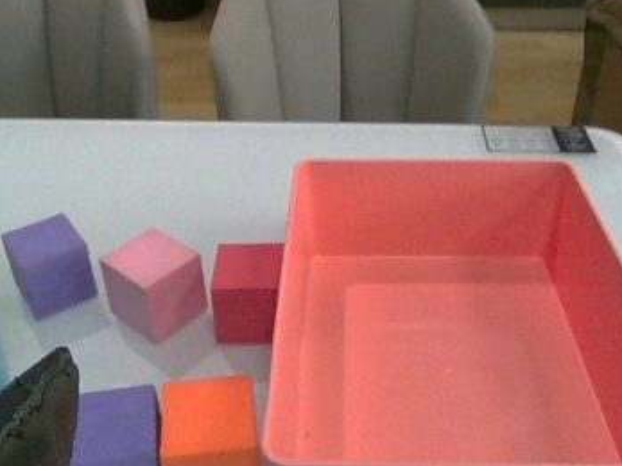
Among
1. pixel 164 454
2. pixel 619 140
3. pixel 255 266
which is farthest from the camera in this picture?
pixel 619 140

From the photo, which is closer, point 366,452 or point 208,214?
point 366,452

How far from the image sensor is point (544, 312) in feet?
2.019

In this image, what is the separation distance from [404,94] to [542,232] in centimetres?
51.4

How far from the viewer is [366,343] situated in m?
0.589

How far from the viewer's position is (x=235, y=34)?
100.9cm

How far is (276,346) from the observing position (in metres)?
0.441

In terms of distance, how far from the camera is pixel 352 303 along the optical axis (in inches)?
24.80

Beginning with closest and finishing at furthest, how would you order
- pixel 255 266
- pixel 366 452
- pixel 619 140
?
pixel 366 452, pixel 255 266, pixel 619 140

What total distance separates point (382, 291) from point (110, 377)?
0.244 meters

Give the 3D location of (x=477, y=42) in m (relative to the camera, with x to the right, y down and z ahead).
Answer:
(0.242, -0.278, 1.031)

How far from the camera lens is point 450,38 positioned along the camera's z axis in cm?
104.8

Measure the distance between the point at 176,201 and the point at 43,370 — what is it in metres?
0.703

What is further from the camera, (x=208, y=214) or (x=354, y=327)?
(x=208, y=214)

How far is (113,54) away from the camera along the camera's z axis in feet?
3.644

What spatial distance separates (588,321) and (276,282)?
0.246m

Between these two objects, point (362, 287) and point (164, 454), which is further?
point (362, 287)

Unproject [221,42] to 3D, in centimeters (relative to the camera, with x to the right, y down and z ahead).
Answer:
(-12.5, -26.8, 99.7)

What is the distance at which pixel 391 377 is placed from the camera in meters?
0.556

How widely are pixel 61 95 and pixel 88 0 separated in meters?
0.176

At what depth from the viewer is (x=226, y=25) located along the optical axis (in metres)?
0.996

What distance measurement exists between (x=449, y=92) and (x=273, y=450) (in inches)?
31.20

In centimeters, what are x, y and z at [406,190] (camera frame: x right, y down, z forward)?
(8.6, -3.8, 64.4)
